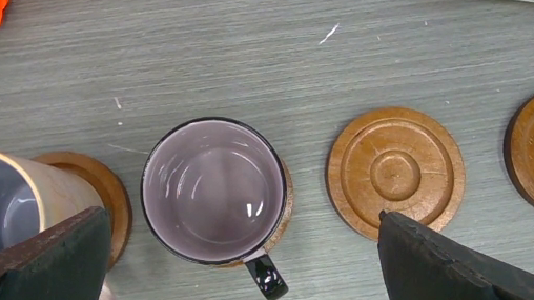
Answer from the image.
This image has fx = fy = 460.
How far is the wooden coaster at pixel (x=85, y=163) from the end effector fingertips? 24.9 cm
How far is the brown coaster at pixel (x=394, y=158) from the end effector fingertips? 24.6 cm
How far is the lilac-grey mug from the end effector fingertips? 21.0 cm
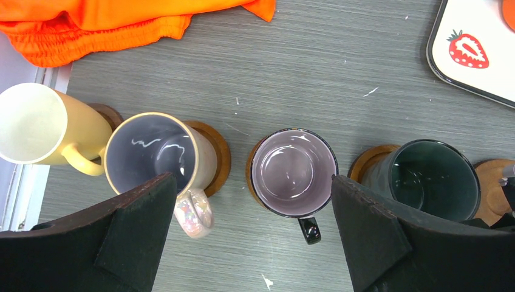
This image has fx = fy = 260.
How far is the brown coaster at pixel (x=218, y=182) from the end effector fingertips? 20.3 cm
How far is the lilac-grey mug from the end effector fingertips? 20.2 cm
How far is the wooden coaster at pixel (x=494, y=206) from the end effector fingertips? 37.3 cm
